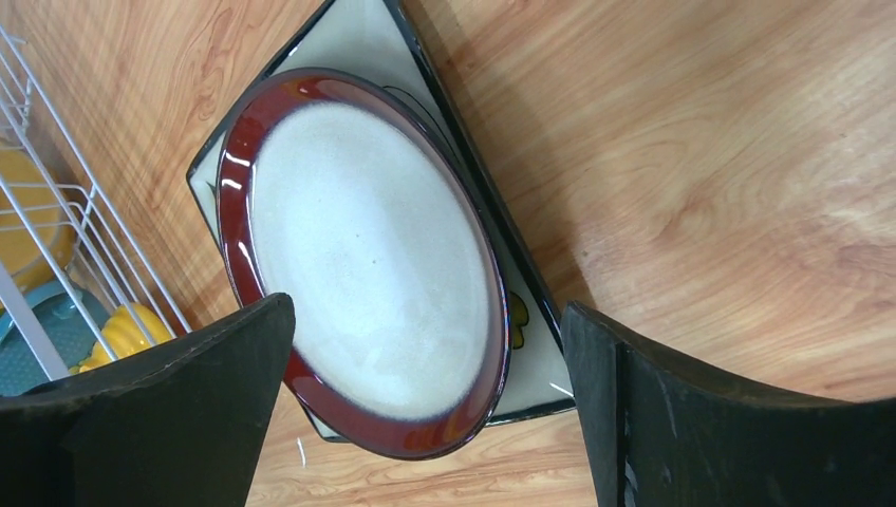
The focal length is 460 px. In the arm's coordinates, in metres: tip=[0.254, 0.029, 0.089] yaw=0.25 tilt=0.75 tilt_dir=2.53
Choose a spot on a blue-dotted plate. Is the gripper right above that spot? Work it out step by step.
Blue-dotted plate: pixel (57, 314)
Where the gripper would land: (484, 265)
Error right in the picture ≈ -0.422 m
Error up in the picture ≈ -0.118 m
Picture right, in the arm's axes = (cos(yaw), sin(yaw)) = (cos(0.25), sin(0.25)) = (0.969, 0.247)
Picture up, in the arm's axes = (-sin(yaw), cos(yaw)) = (-0.247, 0.969)
Move = error right × picture right + error up × picture up = -0.422 × (0.969, 0.247) + (-0.118) × (-0.247, 0.969) = (-0.380, -0.219) m
New position = tip + move = (0.254, 0.029) + (-0.380, -0.219) = (-0.126, -0.190) m
Distance to move = √((-0.380)² + (-0.219)²) = 0.439 m
Lined up (within 0.02 m)? 0.439 ≥ 0.02, so no
